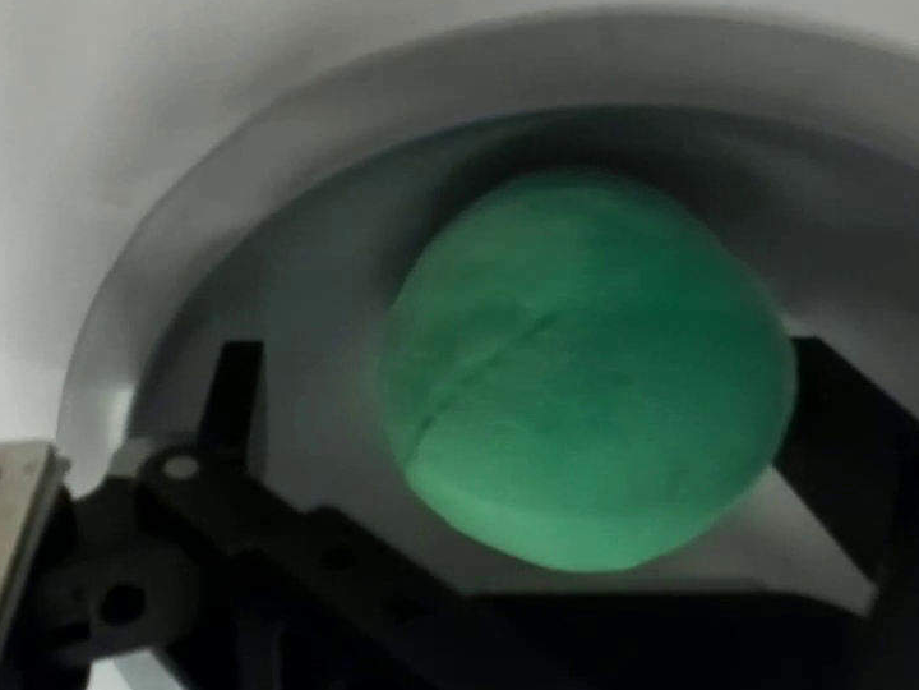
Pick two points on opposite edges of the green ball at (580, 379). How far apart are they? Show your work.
Actual size ≈ 5.0 cm
Opposite edges: (438, 236), (719, 518)
Size in the image = √((719 − 438)² + (518 − 236)²) = 398 px
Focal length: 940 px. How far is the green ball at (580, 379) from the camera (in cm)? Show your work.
Depth = focal length × actual size / size in the image = 940 × 5.0 / 398 = 11.8 cm
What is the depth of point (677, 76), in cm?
10.2
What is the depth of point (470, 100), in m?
0.11
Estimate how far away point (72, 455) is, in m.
0.14
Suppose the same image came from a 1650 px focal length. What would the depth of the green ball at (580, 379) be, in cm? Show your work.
Depth = focal length × actual size / size in the image = 1650 × 5.0 / 398 = 20.7 cm
